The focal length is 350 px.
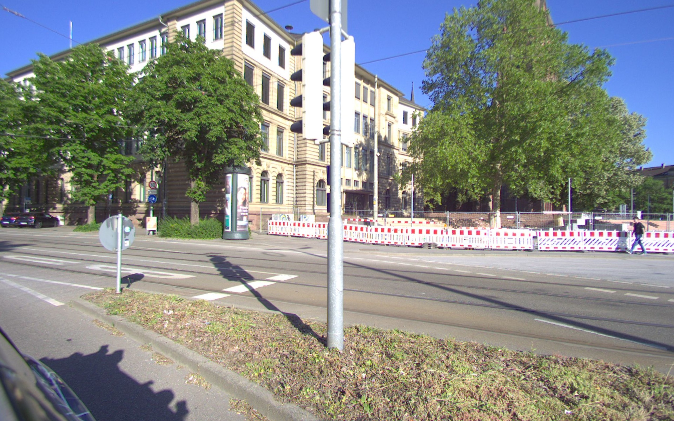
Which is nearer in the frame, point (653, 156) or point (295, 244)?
point (295, 244)

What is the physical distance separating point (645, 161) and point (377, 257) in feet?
126

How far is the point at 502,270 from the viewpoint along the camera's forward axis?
10.3 meters

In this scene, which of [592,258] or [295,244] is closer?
[592,258]

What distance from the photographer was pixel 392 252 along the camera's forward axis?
15.4m

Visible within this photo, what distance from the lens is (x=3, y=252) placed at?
13631 mm

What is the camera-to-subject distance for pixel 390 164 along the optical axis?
5051 centimetres

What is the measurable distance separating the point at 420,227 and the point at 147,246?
851 inches

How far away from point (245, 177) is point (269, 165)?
11.3 meters

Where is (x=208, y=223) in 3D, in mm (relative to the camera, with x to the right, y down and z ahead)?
(-8431, 927, 23997)

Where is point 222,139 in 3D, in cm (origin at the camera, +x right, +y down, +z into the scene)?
(-739, -456, 2355)

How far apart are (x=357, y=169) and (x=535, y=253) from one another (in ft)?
97.7

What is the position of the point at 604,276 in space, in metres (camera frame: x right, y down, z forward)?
(7.20, 1.71, 9.24)

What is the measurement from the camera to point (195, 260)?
1171cm

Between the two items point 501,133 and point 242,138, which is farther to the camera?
point 501,133

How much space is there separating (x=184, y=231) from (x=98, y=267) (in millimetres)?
12819

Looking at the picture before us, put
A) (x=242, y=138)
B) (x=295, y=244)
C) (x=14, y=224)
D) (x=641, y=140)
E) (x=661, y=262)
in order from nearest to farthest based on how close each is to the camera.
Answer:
(x=661, y=262)
(x=295, y=244)
(x=242, y=138)
(x=14, y=224)
(x=641, y=140)

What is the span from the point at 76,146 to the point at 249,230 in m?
14.9

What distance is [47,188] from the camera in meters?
43.1

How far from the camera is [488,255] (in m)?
15.2

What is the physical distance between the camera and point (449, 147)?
28167 mm

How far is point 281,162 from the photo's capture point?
35.1 m

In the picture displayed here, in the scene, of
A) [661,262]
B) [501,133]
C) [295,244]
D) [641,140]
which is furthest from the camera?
[641,140]
